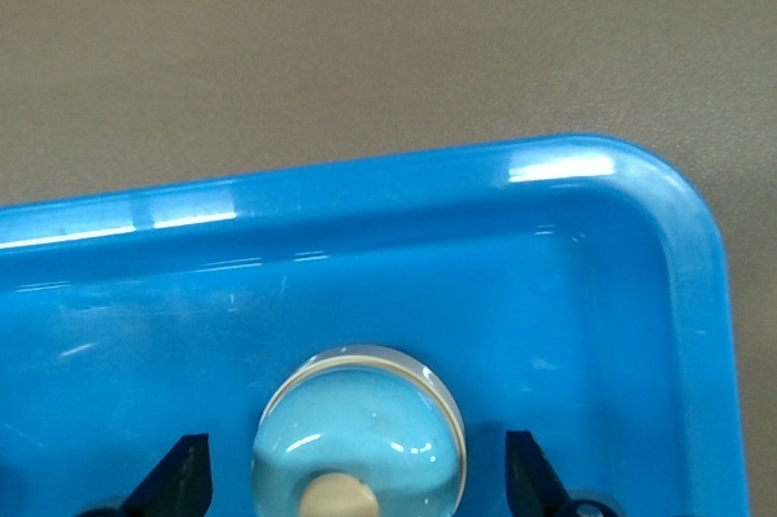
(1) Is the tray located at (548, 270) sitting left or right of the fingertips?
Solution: right
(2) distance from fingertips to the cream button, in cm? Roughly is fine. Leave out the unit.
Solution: 5
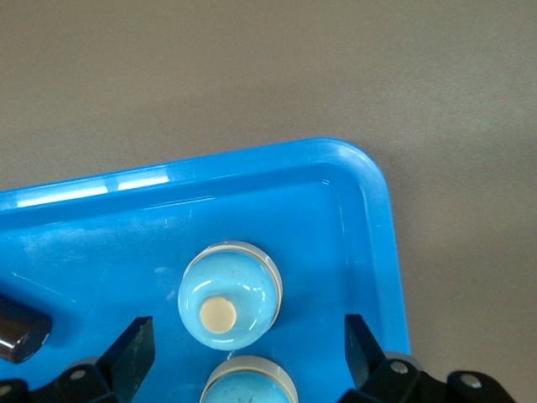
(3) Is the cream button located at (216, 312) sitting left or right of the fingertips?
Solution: left
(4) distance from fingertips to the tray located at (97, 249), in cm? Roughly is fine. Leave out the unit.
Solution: 12
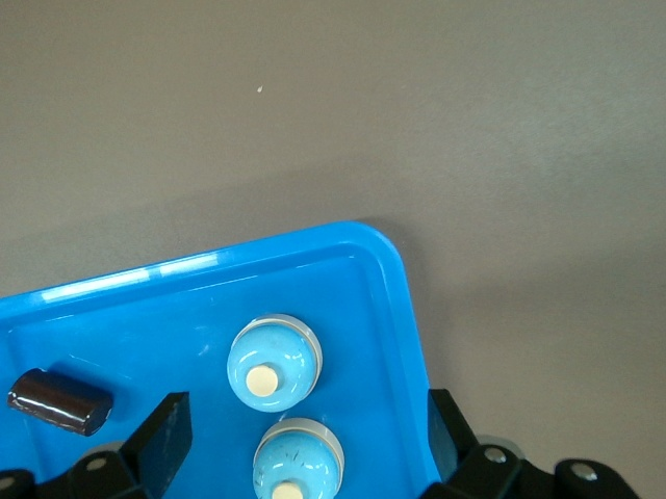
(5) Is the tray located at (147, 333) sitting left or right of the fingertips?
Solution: left
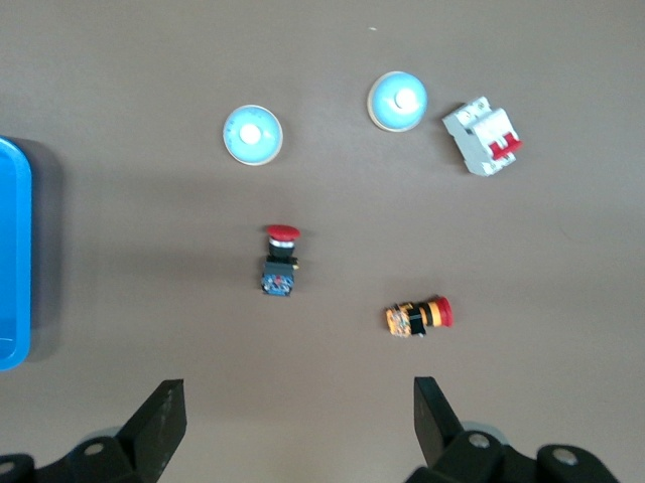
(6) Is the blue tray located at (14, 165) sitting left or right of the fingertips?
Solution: left
